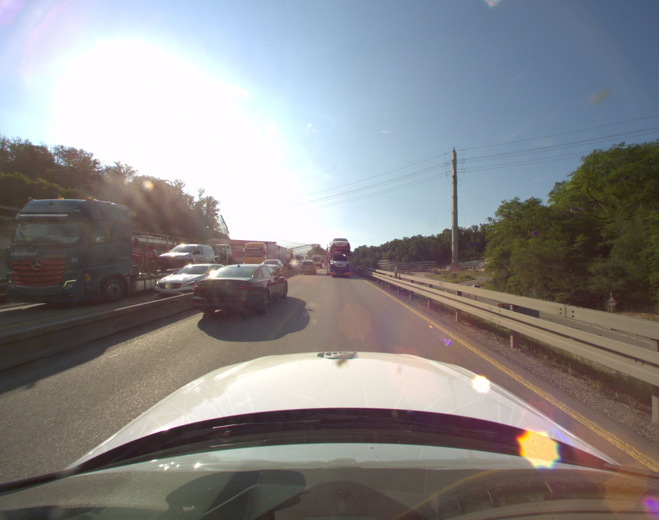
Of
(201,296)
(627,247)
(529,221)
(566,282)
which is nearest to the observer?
(201,296)

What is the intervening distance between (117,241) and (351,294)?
31.3 feet

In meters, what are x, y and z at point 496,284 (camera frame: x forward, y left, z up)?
(60.31, -39.62, -6.23)

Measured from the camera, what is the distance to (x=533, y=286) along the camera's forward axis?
144ft

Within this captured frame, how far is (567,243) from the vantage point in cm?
4943

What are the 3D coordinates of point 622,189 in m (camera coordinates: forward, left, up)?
(40.38, -47.23, 11.27)

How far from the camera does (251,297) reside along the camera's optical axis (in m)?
6.07

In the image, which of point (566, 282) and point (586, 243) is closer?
point (566, 282)

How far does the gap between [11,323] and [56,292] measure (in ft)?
6.80

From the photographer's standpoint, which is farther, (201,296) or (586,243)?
(586,243)

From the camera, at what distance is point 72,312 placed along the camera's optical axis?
25.0 feet

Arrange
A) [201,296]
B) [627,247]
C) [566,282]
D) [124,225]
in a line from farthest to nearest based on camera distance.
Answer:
[566,282] → [627,247] → [124,225] → [201,296]

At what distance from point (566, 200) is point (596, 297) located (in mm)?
29382

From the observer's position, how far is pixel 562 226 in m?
47.7

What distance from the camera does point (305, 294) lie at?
1105cm

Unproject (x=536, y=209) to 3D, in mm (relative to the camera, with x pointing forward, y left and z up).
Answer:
(60124, -49266, 11904)

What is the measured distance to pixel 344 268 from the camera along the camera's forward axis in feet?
74.7

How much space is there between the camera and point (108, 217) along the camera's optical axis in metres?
9.14

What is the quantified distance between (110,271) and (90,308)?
62.3 inches

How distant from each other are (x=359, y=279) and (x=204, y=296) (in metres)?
15.5

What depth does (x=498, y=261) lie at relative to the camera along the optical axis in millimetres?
54702

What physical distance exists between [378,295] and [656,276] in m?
38.0

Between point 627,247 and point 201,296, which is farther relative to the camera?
point 627,247
